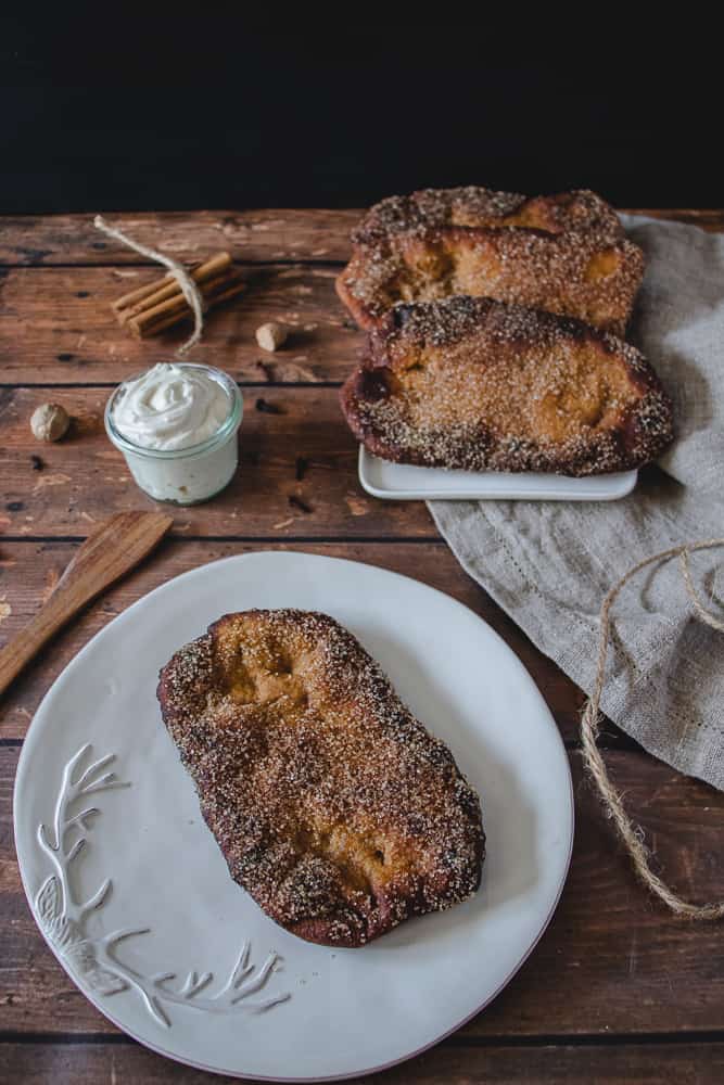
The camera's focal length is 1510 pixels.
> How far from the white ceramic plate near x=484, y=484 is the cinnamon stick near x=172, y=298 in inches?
Roughly 10 inches.
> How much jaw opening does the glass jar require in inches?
Roughly 3 inches.
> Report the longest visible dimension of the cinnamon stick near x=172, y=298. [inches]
Roughly 3 inches.
